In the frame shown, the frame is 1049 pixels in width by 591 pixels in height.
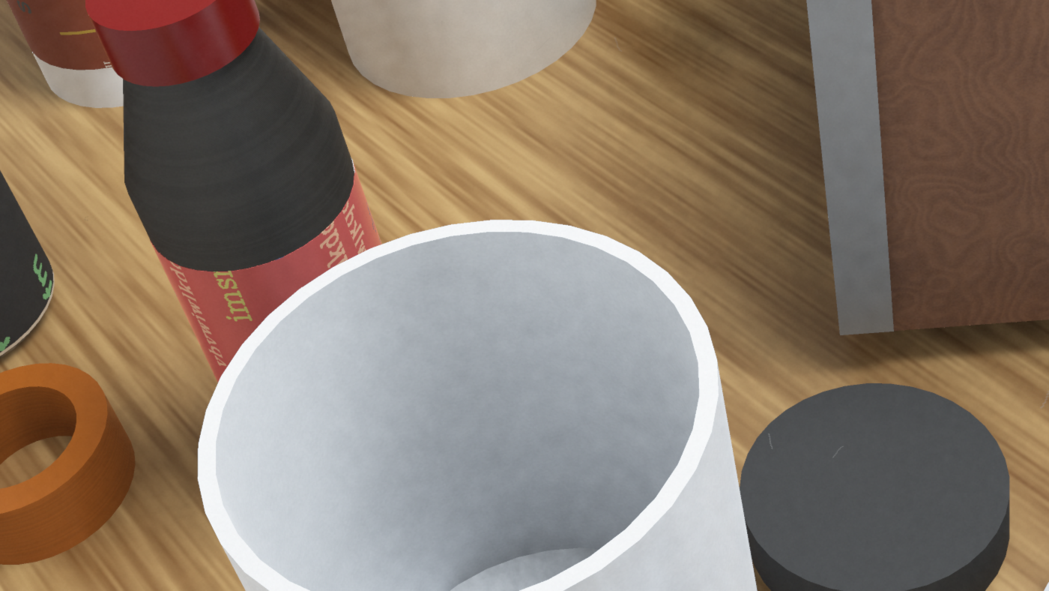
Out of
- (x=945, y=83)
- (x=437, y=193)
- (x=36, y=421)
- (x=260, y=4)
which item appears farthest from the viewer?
(x=260, y=4)

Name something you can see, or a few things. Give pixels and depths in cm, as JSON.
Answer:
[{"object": "cap", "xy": [876, 494], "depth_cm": 35.9}]

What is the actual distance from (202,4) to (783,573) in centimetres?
16.1

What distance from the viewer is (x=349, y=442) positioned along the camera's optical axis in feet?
1.091

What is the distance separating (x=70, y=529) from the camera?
408 millimetres

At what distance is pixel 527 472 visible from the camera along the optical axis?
0.359 meters

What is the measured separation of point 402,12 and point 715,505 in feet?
0.810

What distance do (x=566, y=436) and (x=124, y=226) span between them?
0.640 ft

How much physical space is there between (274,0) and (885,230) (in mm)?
261

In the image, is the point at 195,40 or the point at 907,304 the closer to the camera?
the point at 195,40

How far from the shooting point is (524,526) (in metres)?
0.372

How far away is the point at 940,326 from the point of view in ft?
1.283

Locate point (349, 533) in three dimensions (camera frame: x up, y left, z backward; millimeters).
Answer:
(-47, 35, -342)

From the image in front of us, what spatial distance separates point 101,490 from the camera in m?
0.411

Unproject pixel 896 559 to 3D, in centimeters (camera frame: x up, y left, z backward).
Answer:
(-5.3, -7.4, -34.6)

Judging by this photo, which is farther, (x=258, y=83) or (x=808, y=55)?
(x=808, y=55)

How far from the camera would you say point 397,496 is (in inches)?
13.78

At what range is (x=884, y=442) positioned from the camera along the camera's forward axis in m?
0.368
